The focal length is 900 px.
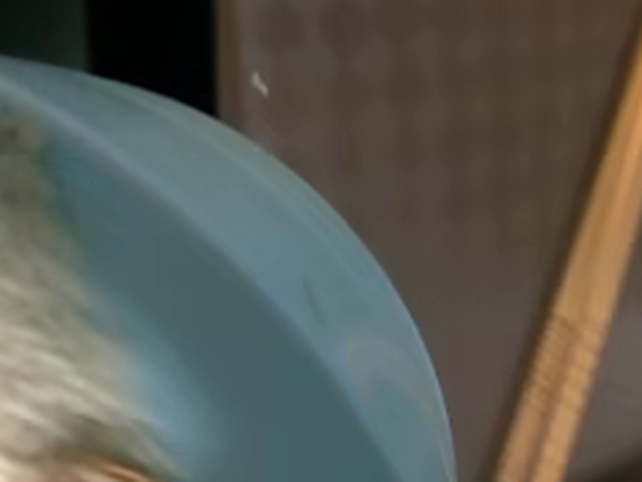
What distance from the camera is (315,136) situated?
0.747ft

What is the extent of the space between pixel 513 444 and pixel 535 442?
0.037 ft

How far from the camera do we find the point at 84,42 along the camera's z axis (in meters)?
0.192

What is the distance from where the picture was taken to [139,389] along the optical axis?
4.81 inches

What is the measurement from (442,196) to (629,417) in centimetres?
14.1

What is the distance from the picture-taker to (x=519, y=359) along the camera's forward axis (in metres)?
0.291

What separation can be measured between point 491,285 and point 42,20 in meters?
0.152

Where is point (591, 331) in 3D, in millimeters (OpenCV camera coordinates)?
(95, 32, 306)

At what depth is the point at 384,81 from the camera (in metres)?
0.235

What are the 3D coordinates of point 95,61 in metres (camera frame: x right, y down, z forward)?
(-0.046, -0.038, 0.194)

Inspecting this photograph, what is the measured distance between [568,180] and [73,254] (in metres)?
0.199

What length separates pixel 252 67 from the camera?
0.214m

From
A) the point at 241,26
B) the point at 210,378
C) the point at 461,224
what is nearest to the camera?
the point at 210,378

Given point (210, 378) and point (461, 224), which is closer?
point (210, 378)

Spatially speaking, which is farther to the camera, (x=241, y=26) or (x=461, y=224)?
(x=461, y=224)

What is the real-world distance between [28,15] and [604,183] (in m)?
0.184

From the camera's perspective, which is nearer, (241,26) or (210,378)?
(210,378)

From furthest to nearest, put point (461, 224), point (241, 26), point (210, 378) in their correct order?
1. point (461, 224)
2. point (241, 26)
3. point (210, 378)

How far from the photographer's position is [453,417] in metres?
0.281

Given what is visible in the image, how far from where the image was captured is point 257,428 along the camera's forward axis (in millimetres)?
117

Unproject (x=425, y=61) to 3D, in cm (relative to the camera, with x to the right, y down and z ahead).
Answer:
(2.9, -4.9, 24.0)

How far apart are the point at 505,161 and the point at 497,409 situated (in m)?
0.083

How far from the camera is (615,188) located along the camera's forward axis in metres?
0.288
